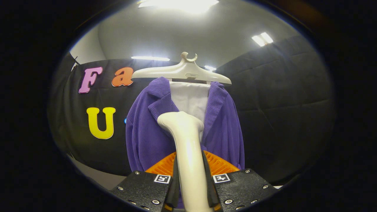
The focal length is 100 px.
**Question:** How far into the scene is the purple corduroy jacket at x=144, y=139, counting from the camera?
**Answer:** Somewhere near 197 mm.

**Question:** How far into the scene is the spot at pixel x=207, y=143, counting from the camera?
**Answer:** Somewhere near 248 mm.

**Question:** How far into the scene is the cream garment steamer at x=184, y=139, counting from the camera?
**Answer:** Somewhere near 130 mm.

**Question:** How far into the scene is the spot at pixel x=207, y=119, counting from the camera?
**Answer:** Somewhere near 260 mm.

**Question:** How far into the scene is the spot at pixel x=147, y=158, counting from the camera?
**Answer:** Somewhere near 186 mm.

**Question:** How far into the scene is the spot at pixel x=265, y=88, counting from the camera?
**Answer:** Somewhere near 519 mm.

